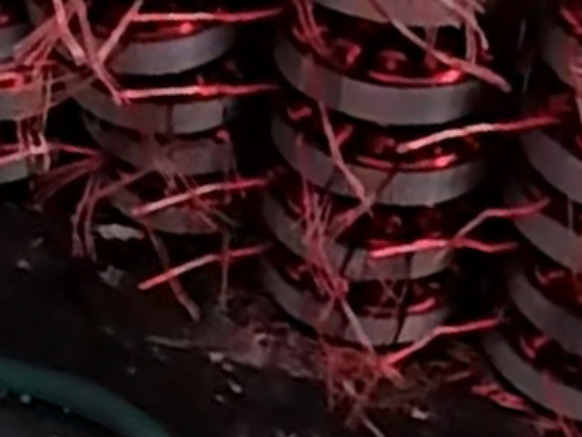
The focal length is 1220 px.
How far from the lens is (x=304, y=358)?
0.475 meters

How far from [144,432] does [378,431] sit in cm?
8.5

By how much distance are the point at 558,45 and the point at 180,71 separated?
0.134 metres

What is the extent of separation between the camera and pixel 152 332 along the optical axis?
0.482 m

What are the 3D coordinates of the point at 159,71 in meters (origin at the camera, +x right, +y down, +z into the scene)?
(-0.047, -0.052, 0.432)

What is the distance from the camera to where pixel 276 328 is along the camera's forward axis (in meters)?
0.484

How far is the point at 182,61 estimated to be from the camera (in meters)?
0.436

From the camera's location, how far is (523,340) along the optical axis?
454 mm

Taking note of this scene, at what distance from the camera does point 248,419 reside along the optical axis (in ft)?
1.490

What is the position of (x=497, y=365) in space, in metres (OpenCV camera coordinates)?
(0.078, 0.056, 0.473)

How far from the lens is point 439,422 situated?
458mm

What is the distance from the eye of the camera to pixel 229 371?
470 mm

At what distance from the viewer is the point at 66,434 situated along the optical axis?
44.6 centimetres

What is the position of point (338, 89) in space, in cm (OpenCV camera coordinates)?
(1.6, -4.4, 41.6)
